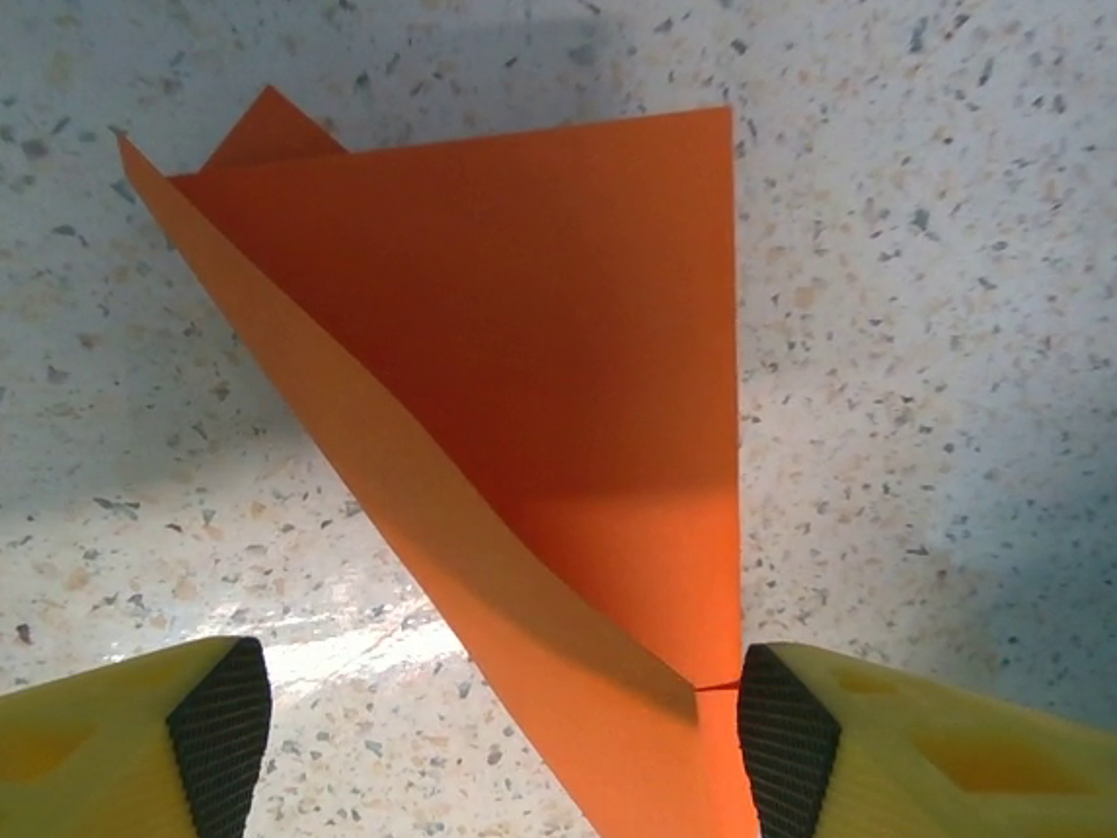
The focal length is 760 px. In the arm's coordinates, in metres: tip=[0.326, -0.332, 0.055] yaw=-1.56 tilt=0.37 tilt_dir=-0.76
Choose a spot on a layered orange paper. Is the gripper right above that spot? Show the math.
Layered orange paper: pixel (490, 320)
Where the gripper would land: (462, 586)
Error right in the picture ≈ 0.007 m
Error up in the picture ≈ 0.040 m
Picture right, in the arm's axes = (cos(yaw), sin(yaw)) = (cos(-1.56), sin(-1.56)) = (0.011, -1.000)
Picture up, in the arm's axes = (-sin(yaw), cos(yaw)) = (1.000, 0.011)
Move = error right · picture right + error up · picture up = 0.007 · (0.011, -1.000) + 0.040 · (1.000, 0.011) = (0.040, -0.007) m
Goal = tip + move = (0.326, -0.332) + (0.040, -0.007) = (0.366, -0.339) m
Distance to move = √(0.040² + (-0.007)²) = 0.041 m
Lined up (within 0.02 m)? 0.041 ≥ 0.02, so no
